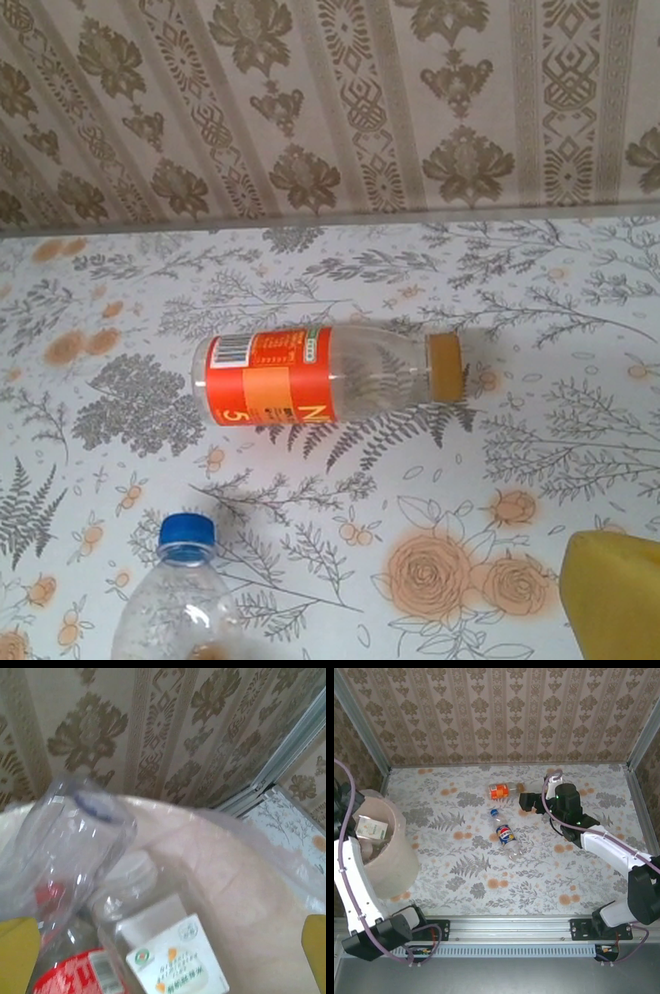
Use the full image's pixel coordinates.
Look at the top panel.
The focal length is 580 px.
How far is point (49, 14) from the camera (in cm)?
47.9
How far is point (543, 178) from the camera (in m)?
0.433
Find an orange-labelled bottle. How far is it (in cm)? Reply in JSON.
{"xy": [307, 376], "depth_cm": 33.2}
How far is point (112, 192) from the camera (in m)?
0.634
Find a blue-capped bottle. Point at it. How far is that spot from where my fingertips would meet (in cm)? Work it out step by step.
Where the fingertips would meet: at (275, 562), depth ≈ 9.3 cm
Blue-capped bottle: at (176, 624), depth ≈ 28.7 cm
Ahead = object depth - fingertip depth = 28.7 - 9.3 = 19.4 cm
Right of the fingertips ≈ -4.7 cm
Down from the fingertips ≈ 10.5 cm
Distance = √(ahead² + right² + down²) = √(19.4² + (-4.7)² + 10.5²) = 22.6 cm
